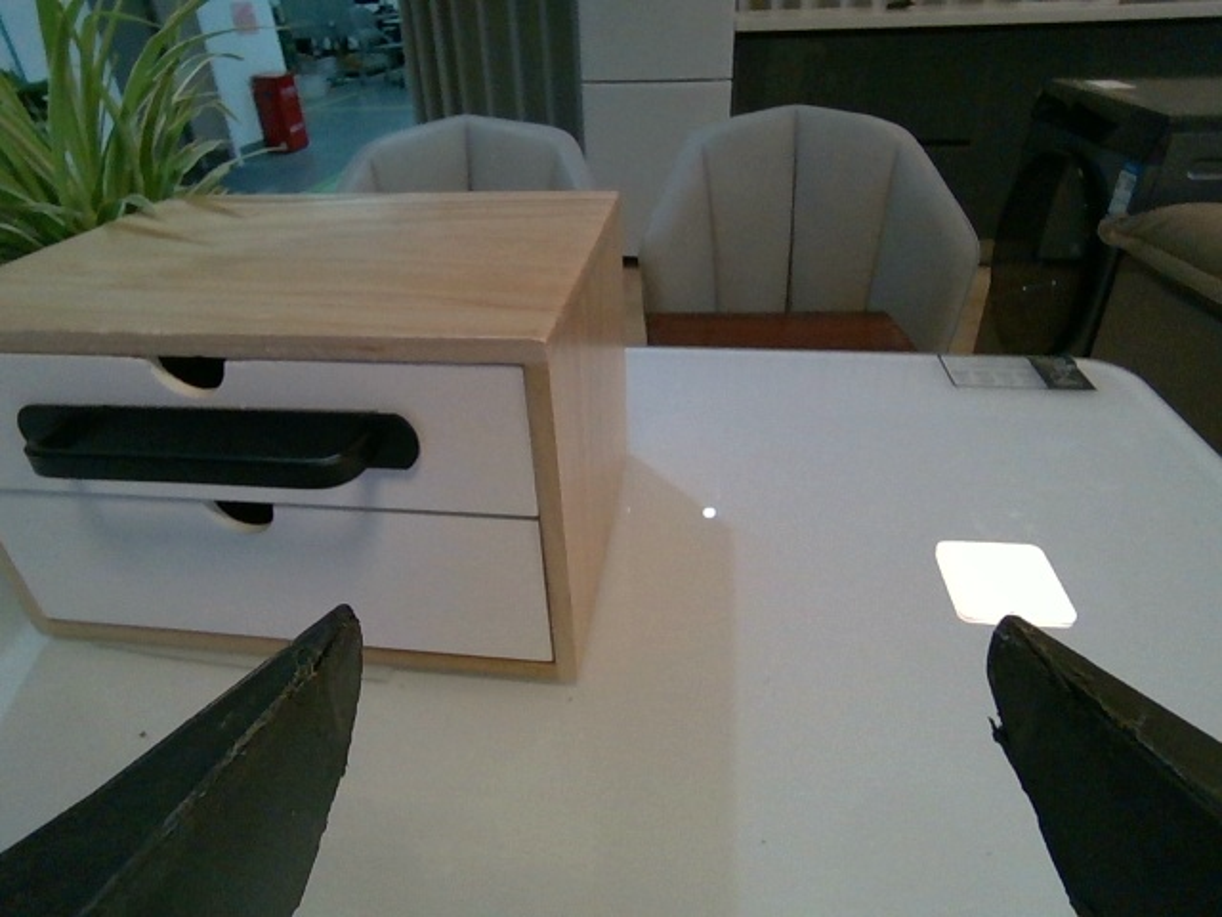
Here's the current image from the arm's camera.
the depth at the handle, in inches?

Somewhere near 13.5 in.

